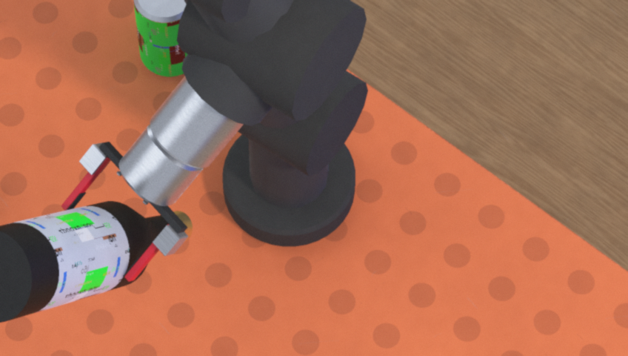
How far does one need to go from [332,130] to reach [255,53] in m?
0.387

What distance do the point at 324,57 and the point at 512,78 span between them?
1655mm

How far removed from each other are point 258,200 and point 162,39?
0.199m

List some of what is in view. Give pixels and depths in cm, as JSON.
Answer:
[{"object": "bottle", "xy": [72, 255], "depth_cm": 180.7}]

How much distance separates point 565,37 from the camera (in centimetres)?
342.6

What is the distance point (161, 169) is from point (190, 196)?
1.620 ft

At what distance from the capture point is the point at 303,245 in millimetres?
2296

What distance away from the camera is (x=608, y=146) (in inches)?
131.50

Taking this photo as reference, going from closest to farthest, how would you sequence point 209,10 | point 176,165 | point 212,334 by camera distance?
point 209,10 → point 176,165 → point 212,334

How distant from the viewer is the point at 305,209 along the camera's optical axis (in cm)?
228.1

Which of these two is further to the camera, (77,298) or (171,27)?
(171,27)

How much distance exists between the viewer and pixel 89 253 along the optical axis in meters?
1.829

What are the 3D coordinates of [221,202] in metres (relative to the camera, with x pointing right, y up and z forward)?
(-0.097, -0.026, 2.323)

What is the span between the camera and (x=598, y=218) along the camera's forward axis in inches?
129.34

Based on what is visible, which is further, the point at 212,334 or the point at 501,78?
the point at 501,78

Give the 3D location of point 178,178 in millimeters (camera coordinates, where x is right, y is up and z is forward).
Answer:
(-113, 0, 1838)

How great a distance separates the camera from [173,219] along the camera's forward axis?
185.8 centimetres

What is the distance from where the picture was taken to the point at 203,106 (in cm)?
180.3
